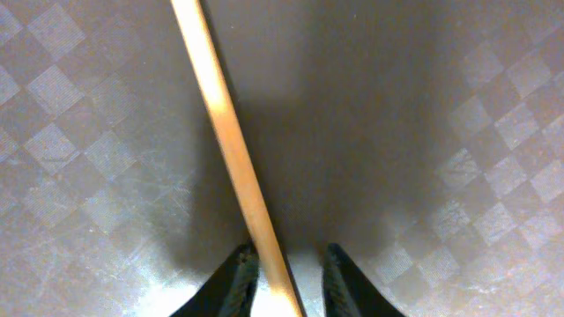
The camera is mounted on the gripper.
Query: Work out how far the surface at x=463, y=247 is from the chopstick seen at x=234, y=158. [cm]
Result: about 8.3 cm
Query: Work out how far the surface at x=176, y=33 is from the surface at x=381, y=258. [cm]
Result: about 9.6 cm
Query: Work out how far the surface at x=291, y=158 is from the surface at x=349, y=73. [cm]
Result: about 3.2 cm
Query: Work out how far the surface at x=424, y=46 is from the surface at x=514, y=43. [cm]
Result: about 2.9 cm
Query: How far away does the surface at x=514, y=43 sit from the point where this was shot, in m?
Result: about 0.089 m
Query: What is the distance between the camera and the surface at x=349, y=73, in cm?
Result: about 8.8 cm
